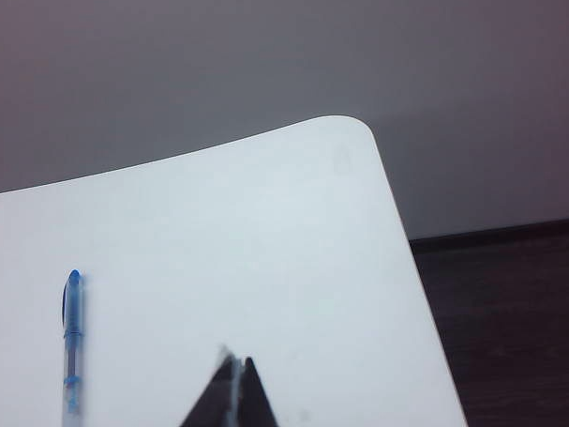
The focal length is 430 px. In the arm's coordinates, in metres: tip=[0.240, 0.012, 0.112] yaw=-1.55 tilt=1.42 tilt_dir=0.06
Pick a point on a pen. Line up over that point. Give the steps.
Pen: at (72, 361)
Spot straight below the gripper: below the image
Error right in the image ≈ -0.180 m
Error up in the image ≈ 0.106 m
Image right, in the arm's axes = (cos(yaw), sin(yaw)) = (cos(-1.55), sin(-1.55)) = (0.021, -1.000)
Image up, in the arm's axes = (-sin(yaw), cos(yaw)) = (1.000, 0.021)
Move = error right × image right + error up × image up = -0.180 × (0.021, -1.000) + 0.106 × (1.000, 0.021) = (0.102, 0.182) m
Goal = tip + move = (0.240, 0.012) + (0.102, 0.182) = (0.342, 0.194) m
Length of the move = √(0.102² + 0.182²) = 0.209 m
Already lined up (within 0.02 m)? 0.209 ≥ 0.02, so no
